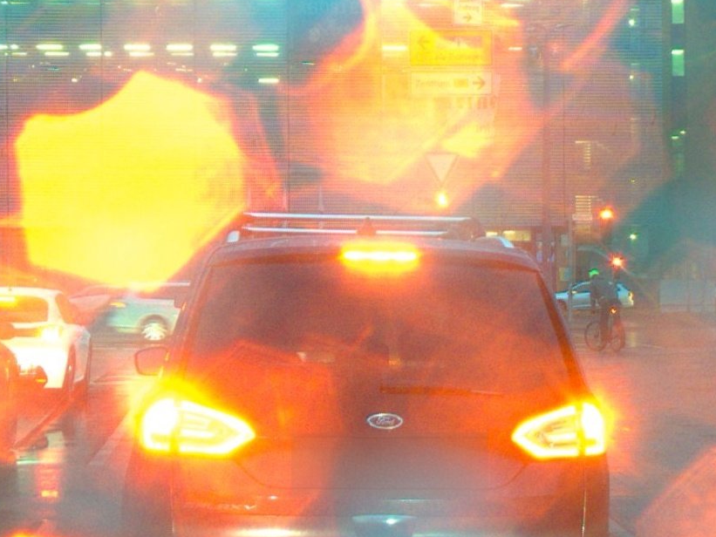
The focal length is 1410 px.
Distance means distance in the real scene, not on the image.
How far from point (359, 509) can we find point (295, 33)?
75.6ft

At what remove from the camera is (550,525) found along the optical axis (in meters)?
4.69

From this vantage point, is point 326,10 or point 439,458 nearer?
point 439,458

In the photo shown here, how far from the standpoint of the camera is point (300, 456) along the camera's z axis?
4700 mm

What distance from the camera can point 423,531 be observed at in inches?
183

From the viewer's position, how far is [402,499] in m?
4.66

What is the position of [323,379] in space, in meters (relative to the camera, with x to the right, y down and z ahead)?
(-0.11, 0.35, 4.72)

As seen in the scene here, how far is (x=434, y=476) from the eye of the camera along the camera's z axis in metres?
4.66

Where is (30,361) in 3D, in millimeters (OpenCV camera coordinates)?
(-4096, 1109, 17616)

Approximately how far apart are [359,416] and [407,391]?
7.0 inches

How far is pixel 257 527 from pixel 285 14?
23.1 m

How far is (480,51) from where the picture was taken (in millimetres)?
27248

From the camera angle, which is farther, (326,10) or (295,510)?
(326,10)

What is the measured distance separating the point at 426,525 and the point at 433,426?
1.02ft

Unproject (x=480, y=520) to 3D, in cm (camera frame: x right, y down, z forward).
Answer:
(41, 80, 469)

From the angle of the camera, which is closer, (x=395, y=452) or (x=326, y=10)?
(x=395, y=452)

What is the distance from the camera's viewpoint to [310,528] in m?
4.66

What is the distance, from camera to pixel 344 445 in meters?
4.70

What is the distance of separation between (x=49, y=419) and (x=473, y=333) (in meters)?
13.7

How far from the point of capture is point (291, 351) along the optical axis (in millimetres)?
4708

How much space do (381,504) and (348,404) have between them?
1.09 feet
